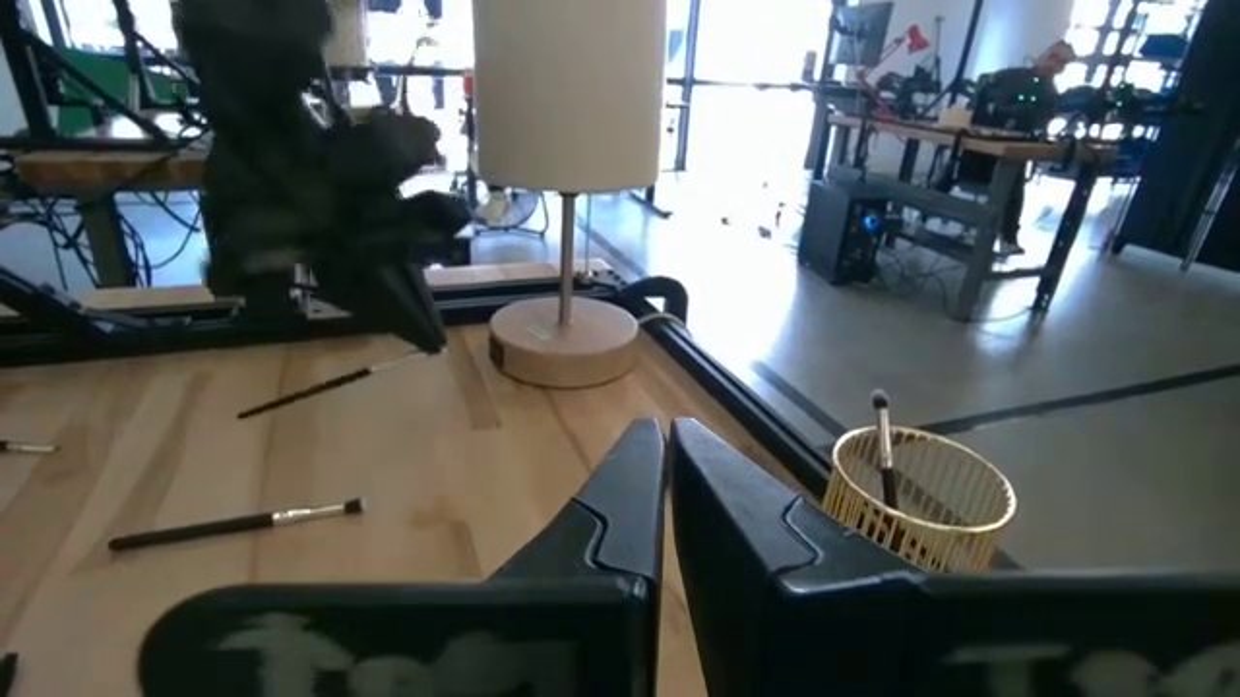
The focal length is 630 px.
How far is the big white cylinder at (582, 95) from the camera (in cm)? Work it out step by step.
True size ≈ 14.3 cm
Edge pixels: (475, 95), (661, 95)
Size in the image = 661 - 475 = 186 px
Depth = focal length × true size / size in the image = 630 × 14.3 / 186 = 48.4 cm
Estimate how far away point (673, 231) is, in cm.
421.1
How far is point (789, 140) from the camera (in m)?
4.53
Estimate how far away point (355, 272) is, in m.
0.37
